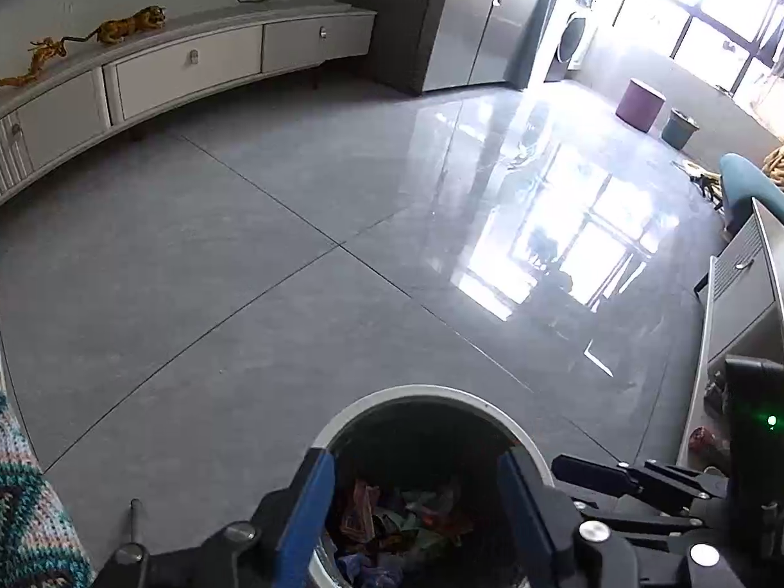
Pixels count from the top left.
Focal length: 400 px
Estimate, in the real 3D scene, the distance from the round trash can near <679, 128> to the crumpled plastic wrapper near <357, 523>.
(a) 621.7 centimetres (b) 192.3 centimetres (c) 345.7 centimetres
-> c
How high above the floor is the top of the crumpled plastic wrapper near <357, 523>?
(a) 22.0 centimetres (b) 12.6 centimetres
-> b
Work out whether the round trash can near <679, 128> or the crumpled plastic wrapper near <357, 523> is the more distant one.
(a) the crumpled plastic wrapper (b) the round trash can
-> b
